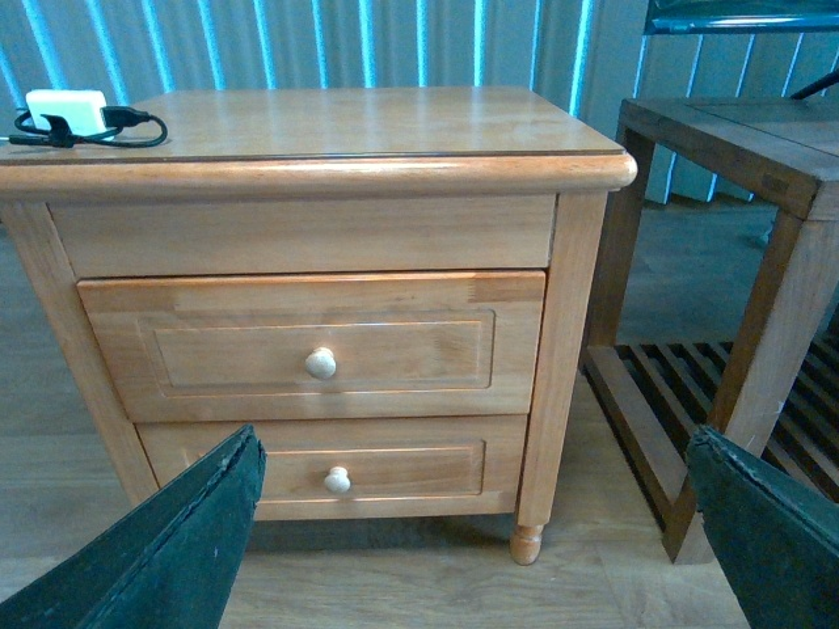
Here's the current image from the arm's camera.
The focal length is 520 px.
**Question:** TCP to the charger at 66,110, side/vertical/depth components?
**Answer:** left: 269 mm; up: 14 mm; forward: 328 mm

**Question:** Is the drawer at 236,346 beyond where the jaws end up after a 700 mm advance along their pointing direction? (Y/N)
**Answer:** N

**Question:** Which way to the drawer at 236,346 from the tool tip, left or right?
**Answer:** left

